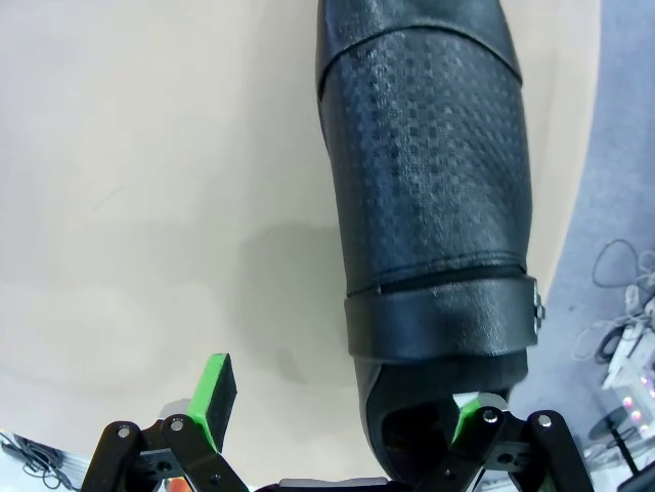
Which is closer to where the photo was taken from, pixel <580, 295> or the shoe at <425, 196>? The shoe at <425, 196>.
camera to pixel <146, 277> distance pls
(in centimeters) 19.9 centimetres.
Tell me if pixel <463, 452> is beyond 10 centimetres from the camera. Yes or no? No.
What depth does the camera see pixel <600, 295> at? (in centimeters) 132.2 centimetres.
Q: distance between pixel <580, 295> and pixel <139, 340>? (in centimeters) 162.3 centimetres.
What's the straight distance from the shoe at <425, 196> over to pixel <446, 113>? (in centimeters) 2.8 centimetres.
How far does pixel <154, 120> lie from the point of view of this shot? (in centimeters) 15.5 centimetres.
